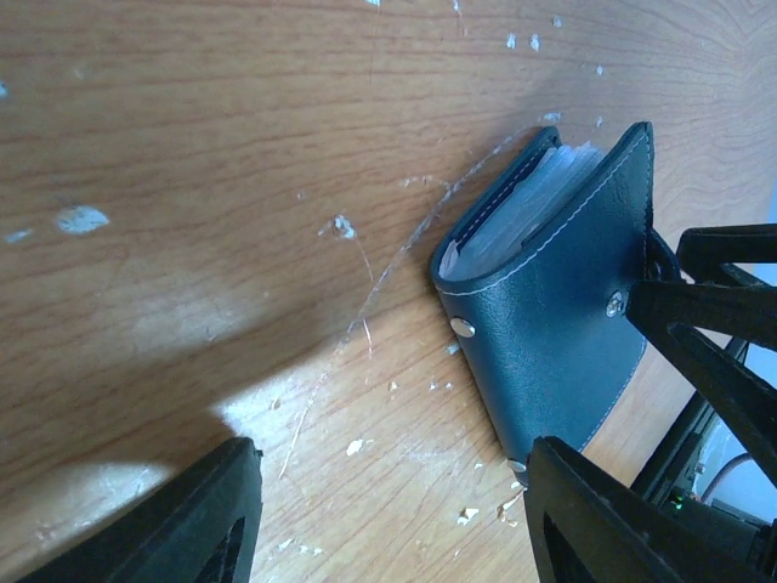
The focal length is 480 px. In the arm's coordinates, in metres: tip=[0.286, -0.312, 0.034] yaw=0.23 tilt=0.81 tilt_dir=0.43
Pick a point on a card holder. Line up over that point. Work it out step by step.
Card holder: at (551, 349)
Going straight down, the gripper lands at: (321, 423)
Offset right in the image ≈ 0.065 m
Offset up in the image ≈ 0.005 m
Image right, in the arm's axes = (cos(yaw), sin(yaw)) = (cos(0.23), sin(0.23)) = (0.974, 0.228)
Image up, in the arm's axes = (-sin(yaw), cos(yaw)) = (-0.228, 0.974)
Move = offset right × image right + offset up × image up = 0.065 × (0.974, 0.228) + 0.005 × (-0.228, 0.974) = (0.062, 0.020) m
New position = tip + move = (0.286, -0.312) + (0.062, 0.020) = (0.348, -0.292) m
Distance to move = √(0.062² + 0.020²) = 0.065 m
Lined up before the move (within 0.02 m)? 0.065 ≥ 0.02, so no
